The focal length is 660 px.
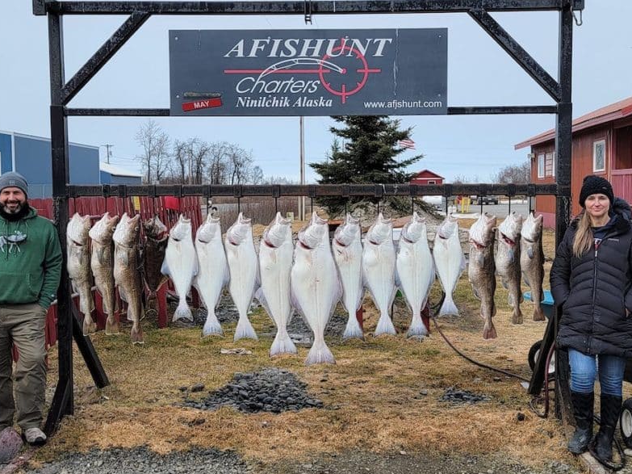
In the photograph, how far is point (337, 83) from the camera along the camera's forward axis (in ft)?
17.1

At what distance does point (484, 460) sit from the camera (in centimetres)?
470

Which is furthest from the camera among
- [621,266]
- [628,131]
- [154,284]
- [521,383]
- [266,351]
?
[628,131]

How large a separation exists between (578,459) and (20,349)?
4125 mm

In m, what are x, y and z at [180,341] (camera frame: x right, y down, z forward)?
(-1.83, 1.41, 8.99)

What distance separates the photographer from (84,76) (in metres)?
5.27

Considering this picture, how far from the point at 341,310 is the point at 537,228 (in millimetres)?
6013

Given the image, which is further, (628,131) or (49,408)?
(628,131)

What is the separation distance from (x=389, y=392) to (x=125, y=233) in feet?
9.73

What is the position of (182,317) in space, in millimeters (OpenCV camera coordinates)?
(-957, 581, 4779)

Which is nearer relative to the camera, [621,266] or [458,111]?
[621,266]

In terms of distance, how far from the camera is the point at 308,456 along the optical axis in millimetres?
4807

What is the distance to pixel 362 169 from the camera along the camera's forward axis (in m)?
17.8

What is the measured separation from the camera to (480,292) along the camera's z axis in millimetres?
5049

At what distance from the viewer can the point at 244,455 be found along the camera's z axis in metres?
4.86

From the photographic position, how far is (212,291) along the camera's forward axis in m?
4.89

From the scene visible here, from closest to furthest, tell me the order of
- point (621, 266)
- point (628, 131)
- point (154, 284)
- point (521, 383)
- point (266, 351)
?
1. point (621, 266)
2. point (154, 284)
3. point (521, 383)
4. point (266, 351)
5. point (628, 131)

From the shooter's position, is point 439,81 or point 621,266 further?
point 439,81

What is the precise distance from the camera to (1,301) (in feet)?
15.8

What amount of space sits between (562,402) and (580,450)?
54cm

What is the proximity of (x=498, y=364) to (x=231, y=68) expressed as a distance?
14.8ft

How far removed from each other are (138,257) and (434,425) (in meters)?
2.71

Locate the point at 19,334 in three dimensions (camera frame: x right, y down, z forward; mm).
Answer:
(-2173, 717, 4915)
